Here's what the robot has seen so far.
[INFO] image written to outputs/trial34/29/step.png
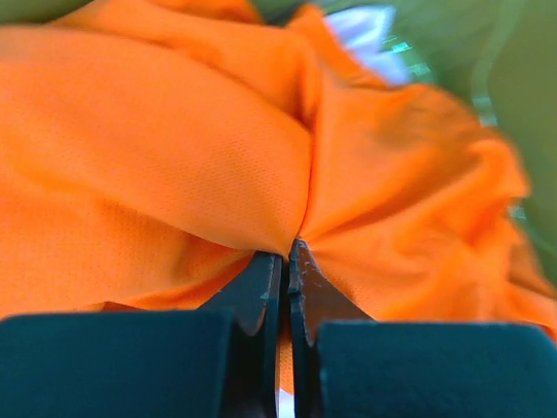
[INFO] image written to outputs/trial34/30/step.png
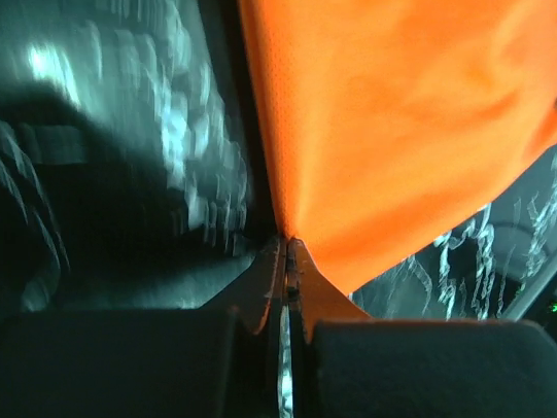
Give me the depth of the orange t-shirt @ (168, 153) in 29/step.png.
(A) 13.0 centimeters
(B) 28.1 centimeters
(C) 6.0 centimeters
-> A
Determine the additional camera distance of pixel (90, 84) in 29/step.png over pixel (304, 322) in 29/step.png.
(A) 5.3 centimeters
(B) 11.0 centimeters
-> A
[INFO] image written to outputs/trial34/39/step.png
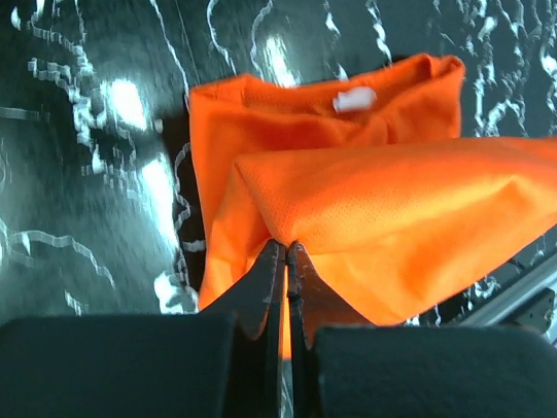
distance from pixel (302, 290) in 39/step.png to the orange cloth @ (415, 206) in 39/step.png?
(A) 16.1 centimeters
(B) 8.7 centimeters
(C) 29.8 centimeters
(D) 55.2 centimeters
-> B
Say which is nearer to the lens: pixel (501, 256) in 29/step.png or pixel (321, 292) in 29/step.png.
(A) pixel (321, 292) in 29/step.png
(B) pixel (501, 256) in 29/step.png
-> A
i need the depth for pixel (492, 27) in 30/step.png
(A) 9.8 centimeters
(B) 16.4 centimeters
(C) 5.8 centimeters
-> B
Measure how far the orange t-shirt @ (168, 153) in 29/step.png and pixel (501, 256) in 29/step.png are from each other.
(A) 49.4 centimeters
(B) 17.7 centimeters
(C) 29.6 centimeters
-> B
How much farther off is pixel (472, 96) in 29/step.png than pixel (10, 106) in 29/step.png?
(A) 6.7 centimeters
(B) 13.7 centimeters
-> B
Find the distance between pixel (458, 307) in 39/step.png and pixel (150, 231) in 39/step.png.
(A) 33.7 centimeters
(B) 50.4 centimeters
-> A
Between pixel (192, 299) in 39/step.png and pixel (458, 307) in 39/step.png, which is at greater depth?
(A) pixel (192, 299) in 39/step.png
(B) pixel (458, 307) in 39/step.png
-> B
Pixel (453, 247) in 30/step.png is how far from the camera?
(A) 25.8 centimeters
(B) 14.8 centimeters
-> A
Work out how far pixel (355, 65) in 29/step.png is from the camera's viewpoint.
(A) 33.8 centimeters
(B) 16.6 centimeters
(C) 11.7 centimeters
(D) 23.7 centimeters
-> D
